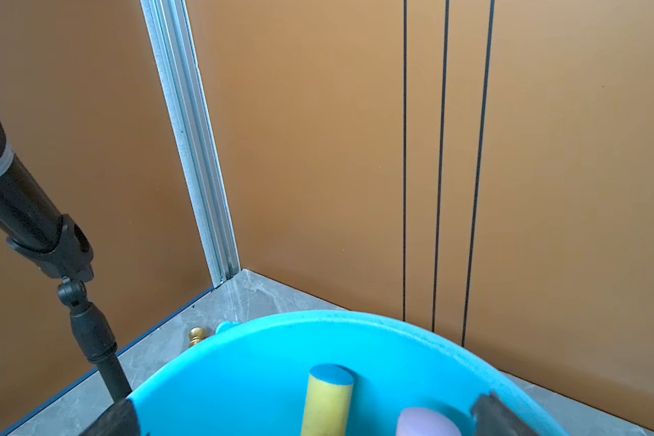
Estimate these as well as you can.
Input: If the camera pans steadily, which direction, right or left, keeps the light-blue bucket at (221, 405) in view the longest?
Output: left
Input: Relative to the black microphone stand at (64, 262), is steering to the right a move toward or away from it?
Output: away from
